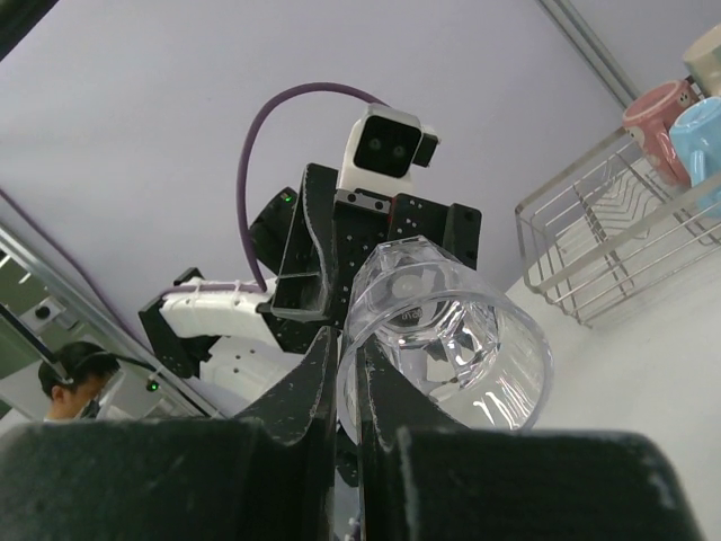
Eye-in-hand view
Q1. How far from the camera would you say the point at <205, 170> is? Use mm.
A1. About 813 mm.

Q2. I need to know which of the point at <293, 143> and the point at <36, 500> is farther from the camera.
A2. The point at <293, 143>.

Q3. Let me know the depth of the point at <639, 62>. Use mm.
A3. About 782 mm.

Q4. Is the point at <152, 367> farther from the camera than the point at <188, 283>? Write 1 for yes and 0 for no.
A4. 1

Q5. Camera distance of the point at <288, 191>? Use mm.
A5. About 371 mm.

